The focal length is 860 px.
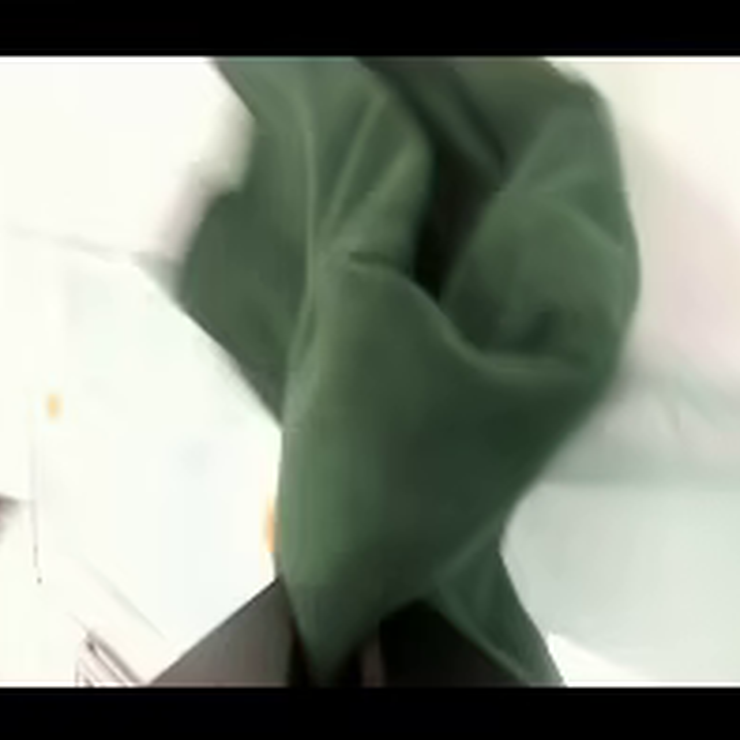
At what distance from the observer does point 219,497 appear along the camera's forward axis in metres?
0.506

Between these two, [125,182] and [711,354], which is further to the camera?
[125,182]

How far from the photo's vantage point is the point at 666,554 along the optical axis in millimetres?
277

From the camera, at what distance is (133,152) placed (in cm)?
49.9

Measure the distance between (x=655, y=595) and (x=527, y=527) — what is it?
0.175 ft

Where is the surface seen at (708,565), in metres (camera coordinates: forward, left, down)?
(0.266, -0.103, 0.060)

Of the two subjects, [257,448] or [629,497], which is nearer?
[629,497]

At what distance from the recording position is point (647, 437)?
27.7 centimetres

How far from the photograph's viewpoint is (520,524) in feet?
1.057

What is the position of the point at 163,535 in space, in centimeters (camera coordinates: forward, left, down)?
(57.8, 14.1, 11.3)

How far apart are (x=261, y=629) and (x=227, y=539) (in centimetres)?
36.9

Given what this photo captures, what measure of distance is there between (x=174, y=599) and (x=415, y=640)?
46.9 cm

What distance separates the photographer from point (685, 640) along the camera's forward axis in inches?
10.85

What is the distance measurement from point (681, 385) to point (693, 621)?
0.075 m

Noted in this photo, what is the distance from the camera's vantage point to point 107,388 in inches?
23.50

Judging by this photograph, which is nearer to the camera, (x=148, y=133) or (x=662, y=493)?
(x=662, y=493)

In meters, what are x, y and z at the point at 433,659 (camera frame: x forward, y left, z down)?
(0.140, -0.010, 0.047)

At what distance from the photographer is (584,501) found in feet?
0.979

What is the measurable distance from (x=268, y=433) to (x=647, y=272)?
23.9 centimetres

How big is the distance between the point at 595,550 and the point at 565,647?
0.044m

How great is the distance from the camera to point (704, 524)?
0.871ft
